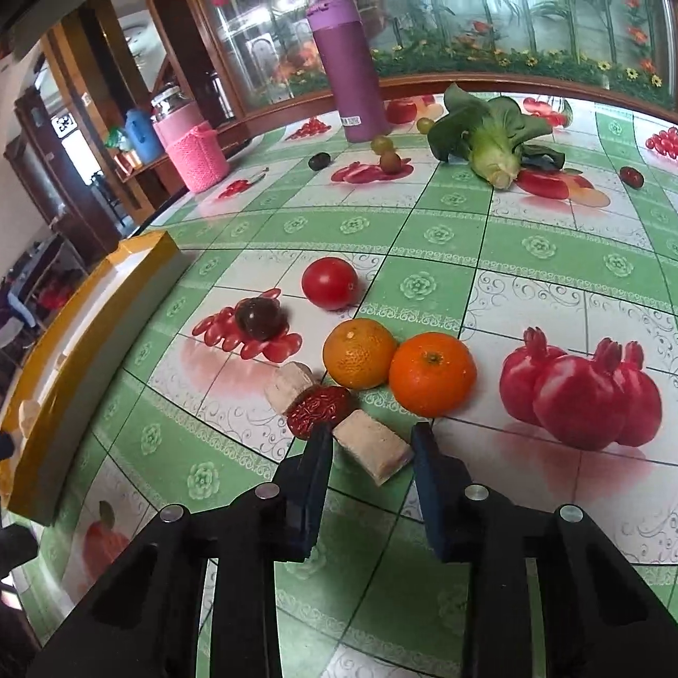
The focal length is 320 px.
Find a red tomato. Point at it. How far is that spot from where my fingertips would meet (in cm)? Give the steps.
Where the fingertips would meet: pixel (370, 436), depth ≈ 12.9 cm
Red tomato: pixel (328, 281), depth ≈ 16.5 cm
Forward = object depth - fingertip depth = 16.5 - 12.9 = 3.6 cm
Right of the fingertips ≈ -2.2 cm
Down from the fingertips ≈ -7.1 cm
Total distance = sqrt(forward^2 + right^2 + down^2) = sqrt(3.6^2 + (-2.2)^2 + (-7.1)^2) = 8.3 cm
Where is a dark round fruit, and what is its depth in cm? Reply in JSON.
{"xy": [258, 316], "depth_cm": 17.1}
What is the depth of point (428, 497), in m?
0.084
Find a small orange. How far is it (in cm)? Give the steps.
Location: (357, 354)
Edges: (347, 387), (368, 318)
Apparent span = sqrt((368 - 347)^2 + (387 - 318)^2) = 72 px
Physical span ≈ 3.1 cm
Distance from the camera = focal length * physical span / apparent span = 320 * 3.1 / 72 = 13.8 cm
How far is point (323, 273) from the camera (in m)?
0.166
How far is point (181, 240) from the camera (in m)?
0.314
